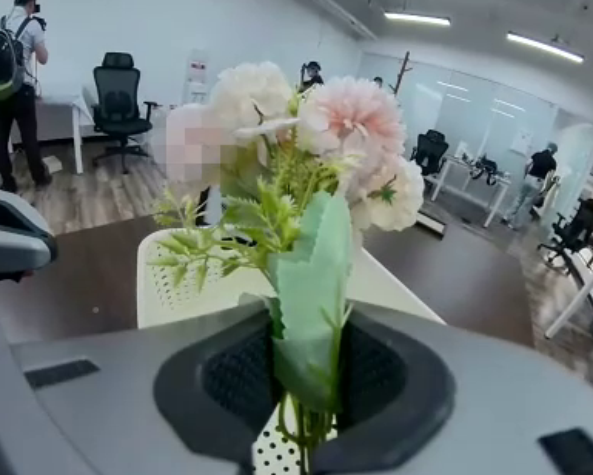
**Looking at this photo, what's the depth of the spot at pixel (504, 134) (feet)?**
Its depth is about 10.1 ft.

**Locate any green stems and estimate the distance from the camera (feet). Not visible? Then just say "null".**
(308, 361), 0.3 ft

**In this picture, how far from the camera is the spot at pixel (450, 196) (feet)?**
Roughly 12.3 ft.

